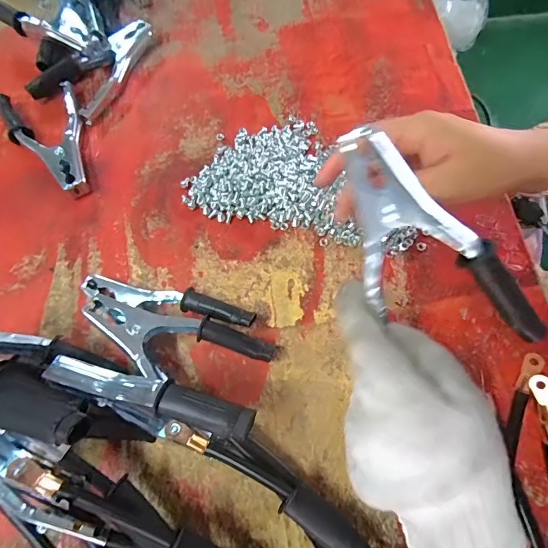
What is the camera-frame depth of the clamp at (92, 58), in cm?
41.0
